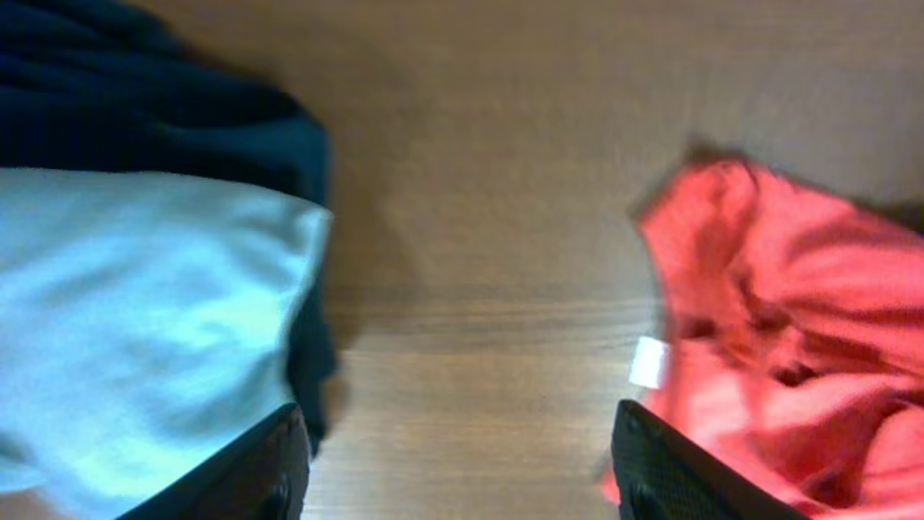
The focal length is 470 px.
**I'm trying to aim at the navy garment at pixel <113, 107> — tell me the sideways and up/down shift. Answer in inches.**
left: 7.0 and up: 1.5

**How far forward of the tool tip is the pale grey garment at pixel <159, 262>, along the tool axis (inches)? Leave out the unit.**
3.9

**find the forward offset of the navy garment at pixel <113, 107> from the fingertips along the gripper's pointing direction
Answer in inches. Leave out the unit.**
6.8

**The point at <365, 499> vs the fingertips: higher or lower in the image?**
lower

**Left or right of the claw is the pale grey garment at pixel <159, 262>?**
left

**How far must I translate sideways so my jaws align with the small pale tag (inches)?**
right: 4.8

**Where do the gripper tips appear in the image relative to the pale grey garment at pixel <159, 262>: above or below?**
below

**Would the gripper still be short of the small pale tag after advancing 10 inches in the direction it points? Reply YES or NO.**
NO

